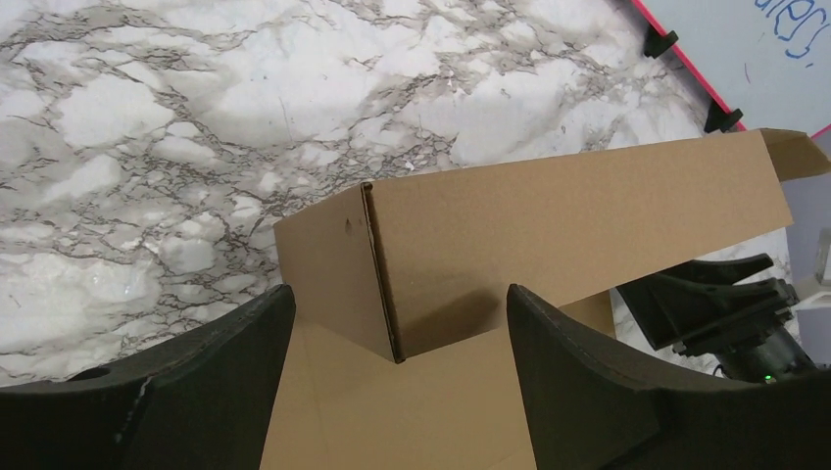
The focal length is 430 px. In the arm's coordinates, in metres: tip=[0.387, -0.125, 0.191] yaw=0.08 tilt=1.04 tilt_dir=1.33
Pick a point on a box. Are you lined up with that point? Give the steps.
Box: at (405, 254)
Spot straight below the gripper: (398, 293)
Gap right in the picture ≈ -0.002 m
Gap up in the picture ≈ 0.013 m
Picture right, in the arm's axes = (cos(yaw), sin(yaw)) = (cos(0.08), sin(0.08)) = (0.997, 0.080)
Picture up, in the arm's axes = (-sin(yaw), cos(yaw)) = (-0.080, 0.997)
Move = gap right × picture right + gap up × picture up = -0.002 × (0.997, 0.080) + 0.013 × (-0.080, 0.997) = (-0.003, 0.013) m
Goal = tip + move = (0.387, -0.125) + (-0.003, 0.013) = (0.384, -0.112) m
Distance to move = √((-0.003)² + 0.013²) = 0.013 m
Lined up (within 0.02 m)? 0.013 < 0.02, so yes
